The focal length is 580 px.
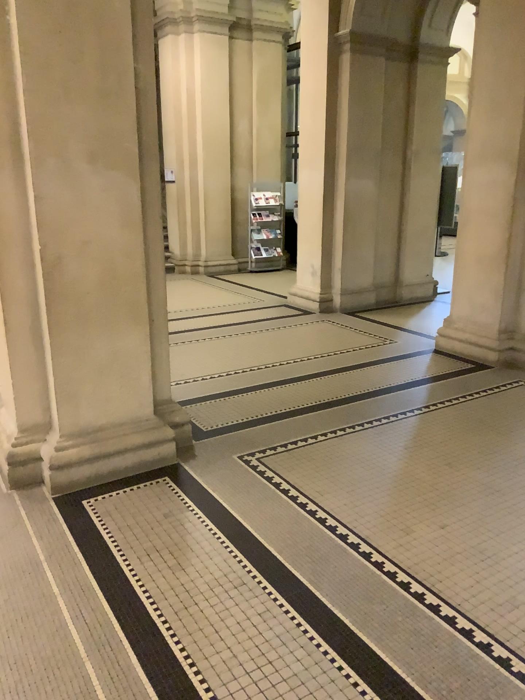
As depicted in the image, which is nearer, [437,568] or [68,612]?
[68,612]

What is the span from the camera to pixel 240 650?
6.72 ft

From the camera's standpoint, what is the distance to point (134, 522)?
2816 mm

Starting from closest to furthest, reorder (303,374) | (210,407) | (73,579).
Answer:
(73,579) < (210,407) < (303,374)

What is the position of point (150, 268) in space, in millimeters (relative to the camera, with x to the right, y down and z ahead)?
(-641, -429, 3367)

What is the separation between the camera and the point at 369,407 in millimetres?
4273

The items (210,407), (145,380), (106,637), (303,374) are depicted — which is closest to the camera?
(106,637)

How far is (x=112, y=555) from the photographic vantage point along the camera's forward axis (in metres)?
2.58

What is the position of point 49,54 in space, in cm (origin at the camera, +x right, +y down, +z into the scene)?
(-98, -133, 269)

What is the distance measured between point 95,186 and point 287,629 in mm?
2225

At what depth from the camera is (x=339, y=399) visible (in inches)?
174

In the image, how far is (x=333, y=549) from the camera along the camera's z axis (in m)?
2.62

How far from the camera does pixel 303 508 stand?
2.94 m

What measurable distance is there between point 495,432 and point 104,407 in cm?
251

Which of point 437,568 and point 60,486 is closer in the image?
point 437,568

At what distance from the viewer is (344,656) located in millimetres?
2016

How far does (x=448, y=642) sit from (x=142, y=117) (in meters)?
2.85

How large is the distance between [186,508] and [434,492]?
1311mm

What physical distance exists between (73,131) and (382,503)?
2.41m

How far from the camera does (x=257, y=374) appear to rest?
492cm

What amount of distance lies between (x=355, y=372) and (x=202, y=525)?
253cm

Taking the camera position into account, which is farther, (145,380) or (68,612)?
(145,380)

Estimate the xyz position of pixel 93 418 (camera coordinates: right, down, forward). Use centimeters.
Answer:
(-94, 42, 324)
